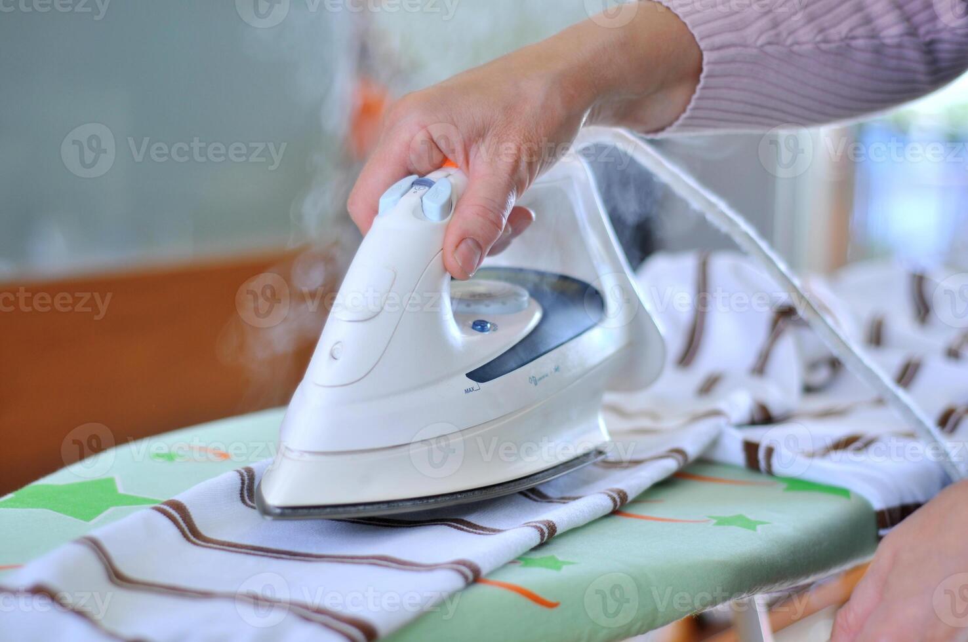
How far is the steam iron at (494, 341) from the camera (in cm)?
86.0
